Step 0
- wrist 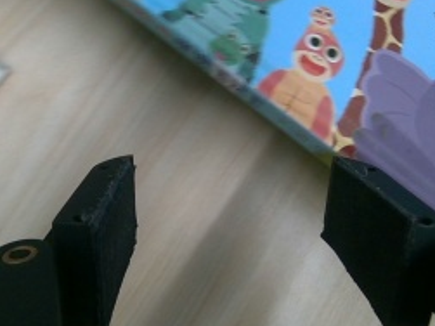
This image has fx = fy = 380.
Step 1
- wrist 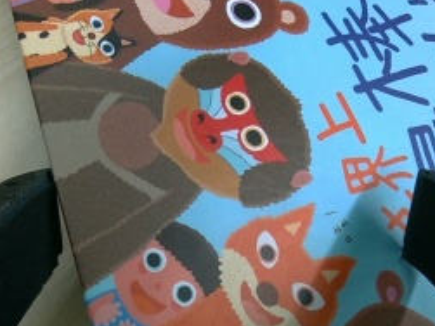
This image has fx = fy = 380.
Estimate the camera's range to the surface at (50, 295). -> ~4.4 inches.
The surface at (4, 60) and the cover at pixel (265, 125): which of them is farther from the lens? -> The surface at (4, 60).
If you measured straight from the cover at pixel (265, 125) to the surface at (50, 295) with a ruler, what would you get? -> ~3.2 inches.
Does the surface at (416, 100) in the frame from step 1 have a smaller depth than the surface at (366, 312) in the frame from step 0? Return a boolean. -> True
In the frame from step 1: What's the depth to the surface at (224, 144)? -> ~3.7 inches.
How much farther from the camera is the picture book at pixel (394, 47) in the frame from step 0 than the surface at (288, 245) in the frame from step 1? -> 1.4 inches.
